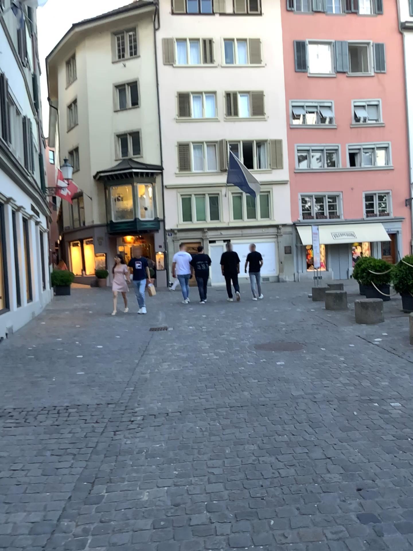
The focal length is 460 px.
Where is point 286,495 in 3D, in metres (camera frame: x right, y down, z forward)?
(0.43, 1.20, 2.44)

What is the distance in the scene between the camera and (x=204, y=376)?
4910 mm

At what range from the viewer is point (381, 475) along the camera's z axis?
8.50 feet

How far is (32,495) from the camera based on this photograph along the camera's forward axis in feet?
8.60

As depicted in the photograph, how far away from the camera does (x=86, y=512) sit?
2424mm

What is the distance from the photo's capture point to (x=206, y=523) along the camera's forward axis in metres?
2.24

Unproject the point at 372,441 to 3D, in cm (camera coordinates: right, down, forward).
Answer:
(111, 115, 306)

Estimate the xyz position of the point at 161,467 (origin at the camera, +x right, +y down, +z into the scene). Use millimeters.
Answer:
(-277, 1235, 2871)

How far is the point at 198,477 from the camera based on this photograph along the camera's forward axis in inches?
106

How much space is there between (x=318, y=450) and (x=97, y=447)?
152cm

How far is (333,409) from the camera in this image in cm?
371

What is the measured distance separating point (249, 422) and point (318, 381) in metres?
1.21

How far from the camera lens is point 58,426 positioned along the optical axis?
370 centimetres

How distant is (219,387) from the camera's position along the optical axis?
450 cm
